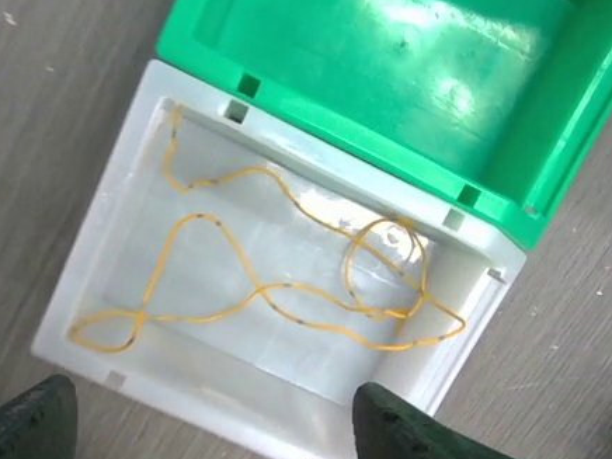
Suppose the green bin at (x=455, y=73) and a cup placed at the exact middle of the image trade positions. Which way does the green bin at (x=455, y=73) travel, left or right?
Left.
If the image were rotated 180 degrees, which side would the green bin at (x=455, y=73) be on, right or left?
Left.
